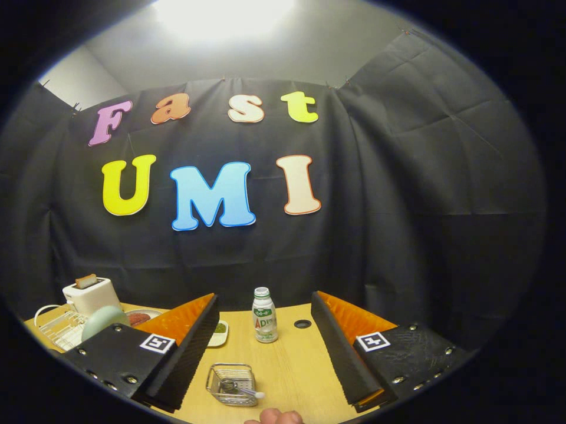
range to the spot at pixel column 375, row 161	78.5 centimeters
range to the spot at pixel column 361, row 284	79.8 centimeters
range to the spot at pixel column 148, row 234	65.7 centimeters
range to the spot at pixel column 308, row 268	79.4 centimeters
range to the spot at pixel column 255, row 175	79.6 centimeters
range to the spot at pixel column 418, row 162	60.1 centimeters
